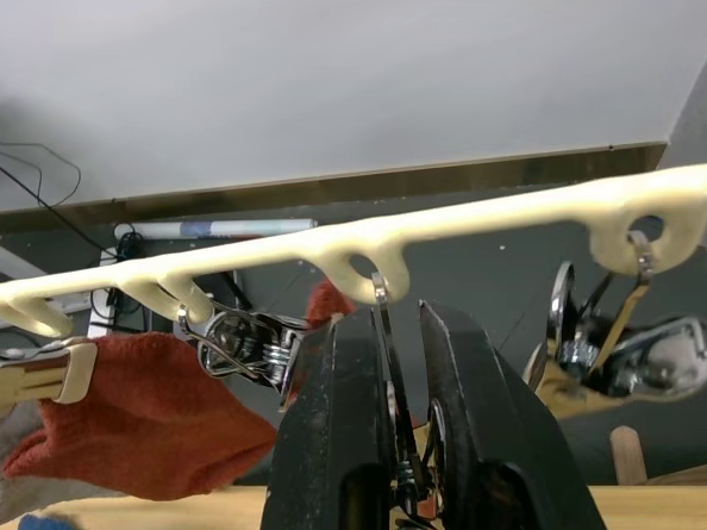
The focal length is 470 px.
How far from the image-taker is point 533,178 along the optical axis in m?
1.079

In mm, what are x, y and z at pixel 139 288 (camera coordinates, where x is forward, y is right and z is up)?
(122, -56, -6)

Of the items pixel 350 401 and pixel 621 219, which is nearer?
pixel 350 401

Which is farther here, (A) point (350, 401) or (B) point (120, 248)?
(B) point (120, 248)

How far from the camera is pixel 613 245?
99mm

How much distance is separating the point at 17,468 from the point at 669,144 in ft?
3.745

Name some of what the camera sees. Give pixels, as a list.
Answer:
- hanger clip (395, 444)

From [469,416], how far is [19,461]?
8.71 inches

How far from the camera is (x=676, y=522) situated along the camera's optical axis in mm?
265

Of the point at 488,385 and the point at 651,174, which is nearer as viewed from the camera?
the point at 488,385

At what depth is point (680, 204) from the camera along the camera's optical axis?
3.64 inches

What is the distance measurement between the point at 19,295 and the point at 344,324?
0.379ft

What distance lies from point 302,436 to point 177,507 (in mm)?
356

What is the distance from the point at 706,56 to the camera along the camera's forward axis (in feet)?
2.679

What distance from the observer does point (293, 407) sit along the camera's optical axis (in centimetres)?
6.8

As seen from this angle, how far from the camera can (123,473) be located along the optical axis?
0.789 ft

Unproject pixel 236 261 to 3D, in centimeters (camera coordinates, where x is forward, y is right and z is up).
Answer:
(11.3, -2.8, 0.1)

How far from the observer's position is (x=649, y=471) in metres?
0.765
